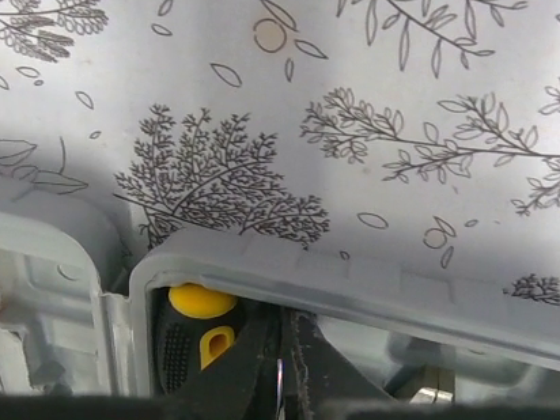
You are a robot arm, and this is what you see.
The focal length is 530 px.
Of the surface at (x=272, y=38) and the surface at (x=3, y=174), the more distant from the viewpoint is the surface at (x=3, y=174).
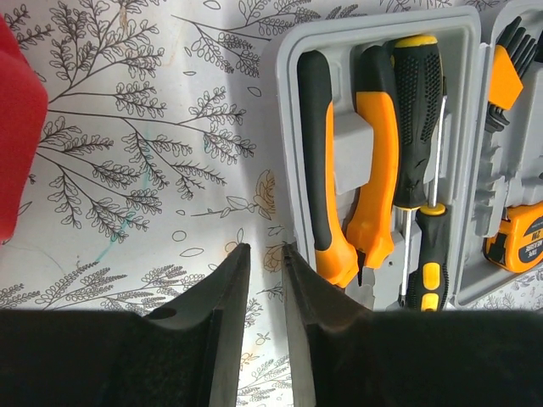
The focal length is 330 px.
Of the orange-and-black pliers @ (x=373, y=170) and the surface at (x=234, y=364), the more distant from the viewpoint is the orange-and-black pliers @ (x=373, y=170).
